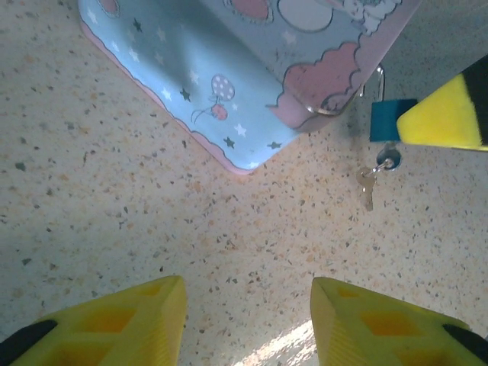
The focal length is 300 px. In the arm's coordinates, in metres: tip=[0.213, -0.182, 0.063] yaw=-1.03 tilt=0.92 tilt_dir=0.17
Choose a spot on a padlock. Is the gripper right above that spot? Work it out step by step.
Padlock: at (385, 120)
Spot straight below the gripper: (198, 291)
Gap right in the picture ~ 0.092 m
Gap up in the picture ~ 0.094 m
Picture right, in the arm's axes = (cos(yaw), sin(yaw)) = (cos(-1.03), sin(-1.03)) = (0.515, -0.857)
Picture up, in the arm's axes = (-sin(yaw), cos(yaw)) = (0.857, 0.515)
Move = gap right * picture right + gap up * picture up = 0.092 * (0.515, -0.857) + 0.094 * (0.857, 0.515) = (0.128, -0.030) m
New position = tip + move = (0.213, -0.182) + (0.128, -0.030) = (0.341, -0.212) m
Distance to move = sqrt(0.128**2 + (-0.030)**2) = 0.131 m
Lined up (within 0.02 m)? 0.131 >= 0.02, so no
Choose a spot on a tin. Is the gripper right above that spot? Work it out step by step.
Tin: at (229, 84)
Spot straight below the gripper: (198, 291)
Gap right in the picture ~ -0.009 m, after correcting for the viewing angle (in raw pixels, the point is right of the landing spot)
Gap up in the picture ~ 0.074 m
Picture right, in the arm's axes = (cos(yaw), sin(yaw)) = (cos(-1.03), sin(-1.03)) = (0.515, -0.857)
Picture up, in the arm's axes = (-sin(yaw), cos(yaw)) = (0.857, 0.515)
Move = gap right * picture right + gap up * picture up = -0.009 * (0.515, -0.857) + 0.074 * (0.857, 0.515) = (0.059, 0.046) m
New position = tip + move = (0.213, -0.182) + (0.059, 0.046) = (0.272, -0.136) m
Distance to move = sqrt(0.059**2 + 0.046**2) = 0.075 m
Lined up (within 0.02 m)? 0.075 >= 0.02, so no
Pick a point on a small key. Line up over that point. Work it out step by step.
Small key: at (369, 190)
Spot straight below the gripper: (198, 291)
Gap right in the picture ~ 0.118 m
Gap up in the picture ~ 0.068 m
Picture right, in the arm's axes = (cos(yaw), sin(yaw)) = (cos(-1.03), sin(-1.03)) = (0.515, -0.857)
Picture up, in the arm's axes = (-sin(yaw), cos(yaw)) = (0.857, 0.515)
Move = gap right * picture right + gap up * picture up = 0.118 * (0.515, -0.857) + 0.068 * (0.857, 0.515) = (0.119, -0.066) m
New position = tip + move = (0.213, -0.182) + (0.119, -0.066) = (0.332, -0.248) m
Distance to move = sqrt(0.119**2 + (-0.066)**2) = 0.136 m
Lined up already (within 0.02 m)? 0.136 >= 0.02, so no
